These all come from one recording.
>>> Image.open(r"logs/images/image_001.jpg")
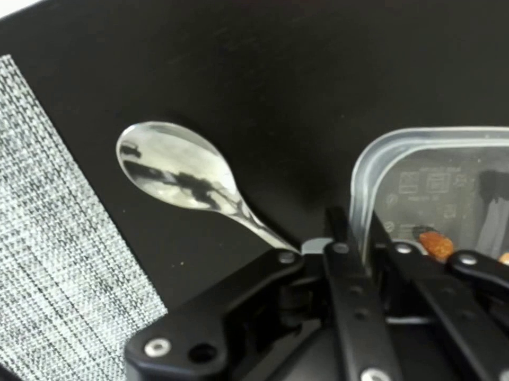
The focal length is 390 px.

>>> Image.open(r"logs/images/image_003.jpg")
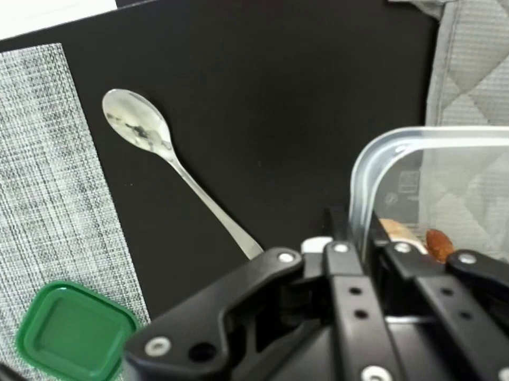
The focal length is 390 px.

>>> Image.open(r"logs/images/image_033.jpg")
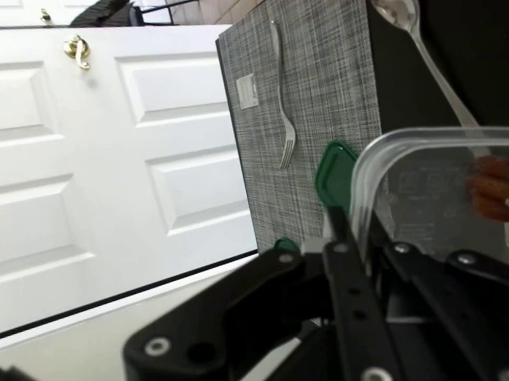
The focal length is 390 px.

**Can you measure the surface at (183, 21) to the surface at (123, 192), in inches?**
~90.5 inches

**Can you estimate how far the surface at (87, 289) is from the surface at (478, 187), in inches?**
roughly 38.0 inches

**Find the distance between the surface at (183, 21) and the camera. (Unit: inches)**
I'd say 117.0 inches.

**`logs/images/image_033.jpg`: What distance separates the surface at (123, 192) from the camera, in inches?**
42.2 inches or so.

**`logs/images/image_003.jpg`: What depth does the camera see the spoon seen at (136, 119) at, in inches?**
It's roughly 11.2 inches from the lens.

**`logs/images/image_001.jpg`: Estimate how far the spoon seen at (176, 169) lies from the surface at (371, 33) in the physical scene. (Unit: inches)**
I get 4.0 inches.

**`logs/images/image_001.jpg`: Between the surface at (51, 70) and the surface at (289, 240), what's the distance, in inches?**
Close to 5.0 inches.

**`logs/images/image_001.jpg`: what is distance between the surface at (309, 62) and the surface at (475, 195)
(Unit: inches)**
Best guess: 4.1 inches.

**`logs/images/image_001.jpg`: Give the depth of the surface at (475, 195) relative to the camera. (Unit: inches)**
It's about 7.3 inches away.

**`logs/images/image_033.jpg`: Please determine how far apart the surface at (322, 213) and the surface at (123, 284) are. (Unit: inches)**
Looks like 27.5 inches.

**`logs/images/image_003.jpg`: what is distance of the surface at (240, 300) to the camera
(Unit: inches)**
The camera is 3.9 inches from the surface at (240, 300).

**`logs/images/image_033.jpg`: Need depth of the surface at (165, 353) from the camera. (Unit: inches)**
3.3 inches or so.

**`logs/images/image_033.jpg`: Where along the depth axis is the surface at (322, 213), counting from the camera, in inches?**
Depth: 18.9 inches.

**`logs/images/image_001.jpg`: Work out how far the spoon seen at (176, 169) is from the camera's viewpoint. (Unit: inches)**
Around 6.4 inches.

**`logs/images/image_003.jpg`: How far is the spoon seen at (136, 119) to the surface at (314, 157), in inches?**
About 5.3 inches apart.

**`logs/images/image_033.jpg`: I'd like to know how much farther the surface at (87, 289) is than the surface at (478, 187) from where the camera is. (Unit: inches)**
Roughly 30.7 inches.

